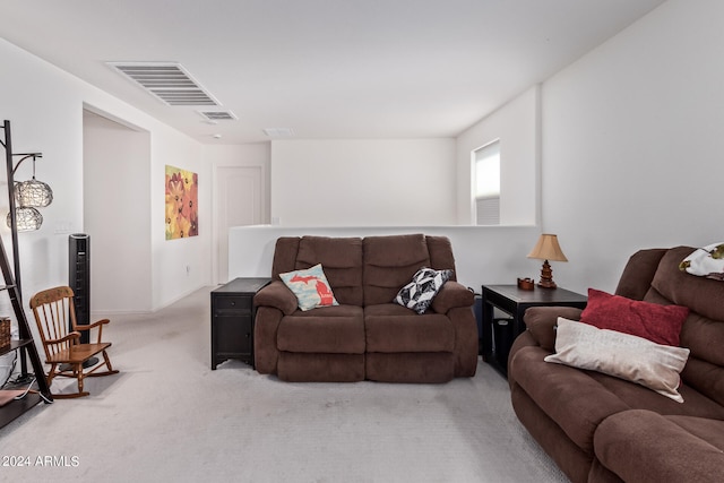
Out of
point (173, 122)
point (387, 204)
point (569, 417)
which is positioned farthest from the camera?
point (387, 204)

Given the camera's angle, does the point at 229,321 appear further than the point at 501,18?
Yes

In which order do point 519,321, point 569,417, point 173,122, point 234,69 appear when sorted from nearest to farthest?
1. point 569,417
2. point 519,321
3. point 234,69
4. point 173,122

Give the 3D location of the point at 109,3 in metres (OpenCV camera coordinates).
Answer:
(-1.51, -1.42, 2.30)

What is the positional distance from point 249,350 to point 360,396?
3.33 feet

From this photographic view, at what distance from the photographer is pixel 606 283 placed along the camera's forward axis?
286 cm

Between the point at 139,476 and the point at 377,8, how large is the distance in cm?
283

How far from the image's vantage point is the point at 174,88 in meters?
3.72

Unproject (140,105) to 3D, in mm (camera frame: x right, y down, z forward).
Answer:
(-2463, -1512, 4277)

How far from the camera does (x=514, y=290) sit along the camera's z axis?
312 cm

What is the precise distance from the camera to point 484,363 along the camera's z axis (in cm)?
324

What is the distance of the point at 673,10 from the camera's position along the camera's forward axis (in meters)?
2.26

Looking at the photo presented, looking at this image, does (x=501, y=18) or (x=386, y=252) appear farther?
(x=386, y=252)

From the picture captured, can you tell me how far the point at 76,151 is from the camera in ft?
11.4

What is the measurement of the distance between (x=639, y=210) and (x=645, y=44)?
1.07m

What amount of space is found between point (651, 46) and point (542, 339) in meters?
1.98

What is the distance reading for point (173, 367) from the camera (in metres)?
3.13

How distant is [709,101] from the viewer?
6.82 ft

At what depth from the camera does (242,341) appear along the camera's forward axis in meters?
3.08

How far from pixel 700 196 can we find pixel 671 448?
64.0 inches

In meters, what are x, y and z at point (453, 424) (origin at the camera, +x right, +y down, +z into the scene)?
(0.53, 1.07, 2.25)

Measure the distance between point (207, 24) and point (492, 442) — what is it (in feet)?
10.1
